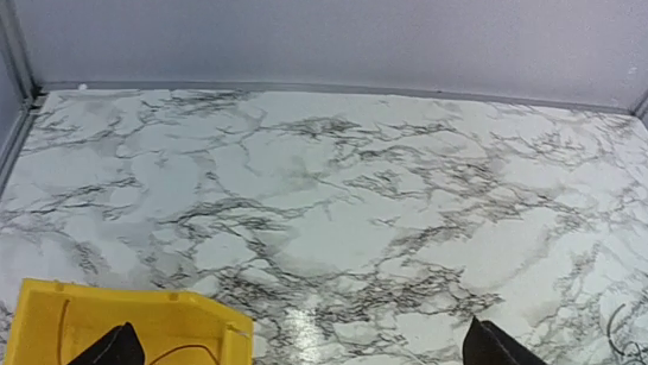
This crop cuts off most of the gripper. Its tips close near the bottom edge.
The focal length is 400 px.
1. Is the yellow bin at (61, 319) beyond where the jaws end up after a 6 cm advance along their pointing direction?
Yes.
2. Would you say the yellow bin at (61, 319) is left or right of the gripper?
Left.
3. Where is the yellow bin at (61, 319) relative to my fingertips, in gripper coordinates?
Left by 18.9 cm, down by 14.6 cm, forward by 11.3 cm.
